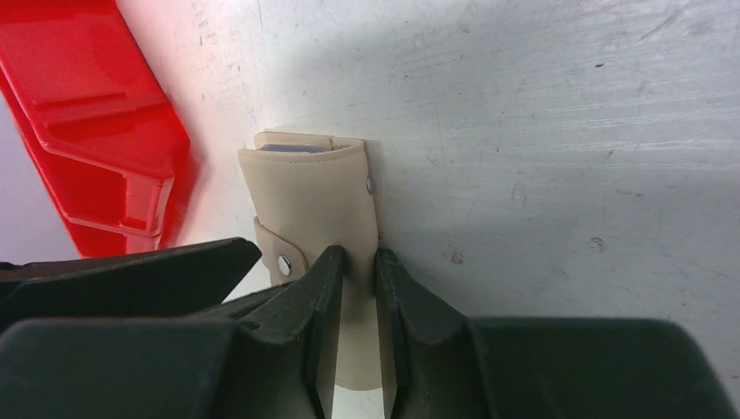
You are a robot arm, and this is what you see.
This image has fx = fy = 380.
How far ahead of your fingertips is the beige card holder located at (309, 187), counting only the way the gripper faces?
About 16 mm
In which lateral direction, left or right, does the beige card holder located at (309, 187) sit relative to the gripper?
Left
